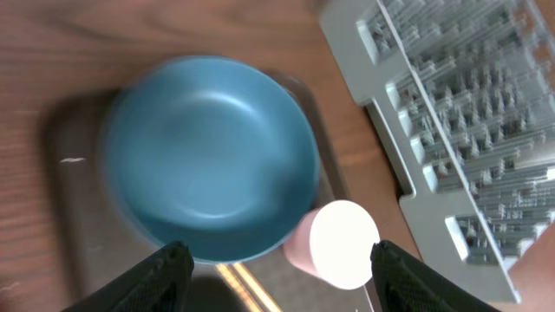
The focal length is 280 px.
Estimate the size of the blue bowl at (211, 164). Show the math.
Actual size ≈ 19.9 cm
Edge pixels: (128, 92), (294, 227)
Size in pixels = √((294 - 128)² + (227 - 92)²) = 214 px
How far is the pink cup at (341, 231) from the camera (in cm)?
25.6
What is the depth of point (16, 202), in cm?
23.4
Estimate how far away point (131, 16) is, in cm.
31.8
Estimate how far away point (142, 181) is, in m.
0.27
